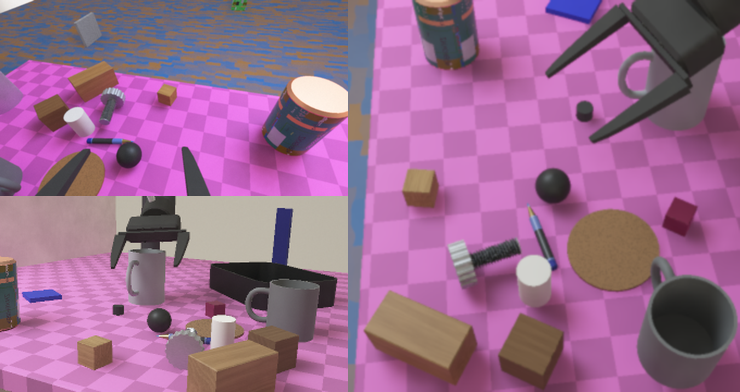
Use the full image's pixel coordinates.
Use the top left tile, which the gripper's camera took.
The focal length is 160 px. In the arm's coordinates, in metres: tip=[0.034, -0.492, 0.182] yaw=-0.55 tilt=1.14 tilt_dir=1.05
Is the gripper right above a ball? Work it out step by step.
Ball: at (129, 155)
Where the gripper would land, going straight down: (151, 179)
Offset right in the image ≈ -0.028 m
Offset up in the image ≈ 0.024 m
Image right, in the arm's axes = (cos(yaw), sin(yaw)) = (cos(-0.55), sin(-0.55)) = (0.853, -0.523)
Image up, in the arm's axes = (-sin(yaw), cos(yaw)) = (0.523, 0.853)
Move = offset right × image right + offset up × image up = -0.028 × (0.853, -0.523) + 0.024 × (0.523, 0.853) = (-0.011, 0.035) m
New position = tip + move = (0.034, -0.492) + (-0.011, 0.035) = (0.023, -0.457) m
Distance to move = √((-0.011)² + 0.035²) = 0.037 m
Lined up (within 0.02 m)? 0.037 ≥ 0.02, so no
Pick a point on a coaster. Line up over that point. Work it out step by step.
Coaster: at (85, 178)
Where the gripper would land, going straight down: (151, 179)
Offset right in the image ≈ -0.102 m
Offset up in the image ≈ 0.006 m
Image right, in the arm's axes = (cos(yaw), sin(yaw)) = (cos(-0.55), sin(-0.55)) = (0.853, -0.523)
Image up, in the arm's axes = (-sin(yaw), cos(yaw)) = (0.523, 0.853)
Move = offset right × image right + offset up × image up = -0.102 × (0.853, -0.523) + 0.006 × (0.523, 0.853) = (-0.084, 0.058) m
New position = tip + move = (0.034, -0.492) + (-0.084, 0.058) = (-0.050, -0.434) m
Distance to move = √((-0.084)² + 0.058²) = 0.102 m
Lined up already (within 0.02 m)? 0.102 ≥ 0.02, so no
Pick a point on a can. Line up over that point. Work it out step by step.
Can: at (305, 115)
Where the gripper would land, going straight down: (151, 179)
Offset right in the image ≈ 0.205 m
Offset up in the image ≈ 0.033 m
Image right, in the arm's axes = (cos(yaw), sin(yaw)) = (cos(-0.55), sin(-0.55)) = (0.853, -0.523)
Image up, in the arm's axes = (-sin(yaw), cos(yaw)) = (0.523, 0.853)
Move = offset right × image right + offset up × image up = 0.205 × (0.853, -0.523) + 0.033 × (0.523, 0.853) = (0.192, -0.079) m
New position = tip + move = (0.034, -0.492) + (0.192, -0.079) = (0.226, -0.571) m
Distance to move = √(0.192² + (-0.079)²) = 0.208 m
Lined up already (within 0.02 m)? 0.208 ≥ 0.02, so no
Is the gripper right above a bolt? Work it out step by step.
Bolt: at (112, 101)
Where the gripper would land, going straight down: (151, 179)
Offset right in the image ≈ -0.081 m
Offset up in the image ≈ 0.142 m
Image right, in the arm's axes = (cos(yaw), sin(yaw)) = (cos(-0.55), sin(-0.55)) = (0.853, -0.523)
Image up, in the arm's axes = (-sin(yaw), cos(yaw)) = (0.523, 0.853)
Move = offset right × image right + offset up × image up = -0.081 × (0.853, -0.523) + 0.142 × (0.523, 0.853) = (0.005, 0.163) m
New position = tip + move = (0.034, -0.492) + (0.005, 0.163) = (0.039, -0.329) m
Distance to move = √(0.005² + 0.163²) = 0.163 m
Lined up (within 0.02 m)? 0.163 ≥ 0.02, so no
